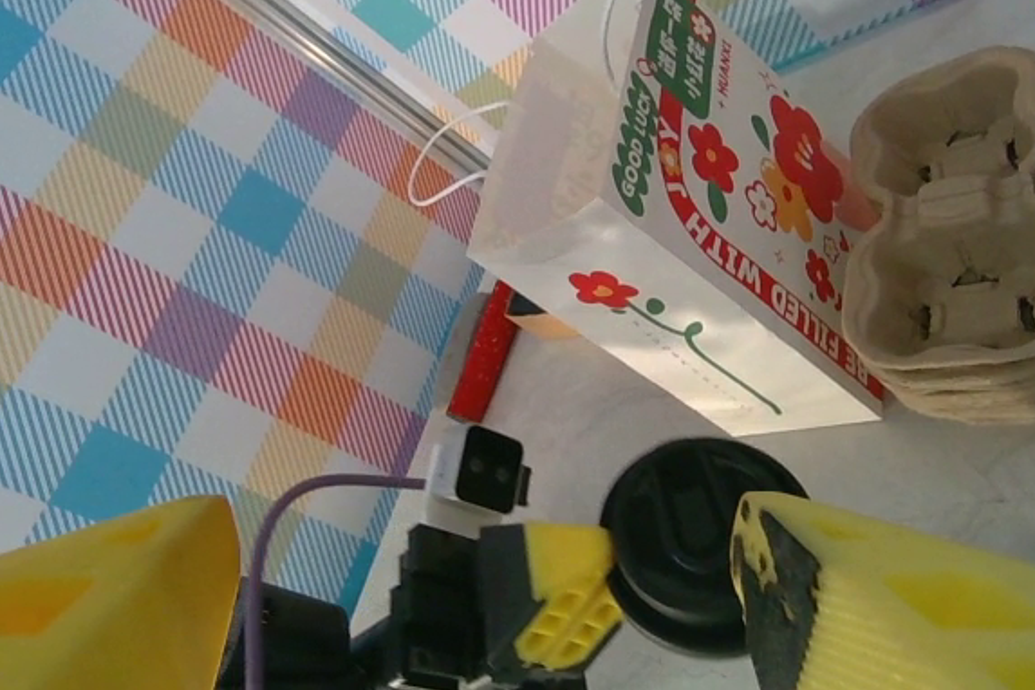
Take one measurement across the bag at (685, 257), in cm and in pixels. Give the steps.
Actual size ≈ 21.7 cm
Opposite edges: (617, 356), (794, 102)
Size in the image = sqrt((794 - 617)^2 + (356 - 102)^2) = 310 px
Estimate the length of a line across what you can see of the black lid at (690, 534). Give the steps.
Actual size ≈ 8.0 cm
Opposite edges: (651, 634), (728, 439)
Size in the image = sqrt((728 - 651)^2 + (634 - 439)^2) = 210 px
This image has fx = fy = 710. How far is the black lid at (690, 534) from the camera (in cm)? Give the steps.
Distance = focal length * actual size / size in the image = 710 * 8.0 / 210 = 27.0 cm
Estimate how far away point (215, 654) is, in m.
0.088
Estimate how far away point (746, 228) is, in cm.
41.0
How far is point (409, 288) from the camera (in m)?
1.005
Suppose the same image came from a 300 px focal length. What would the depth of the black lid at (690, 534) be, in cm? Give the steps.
Distance = focal length * actual size / size in the image = 300 * 8.0 / 210 = 11.4 cm
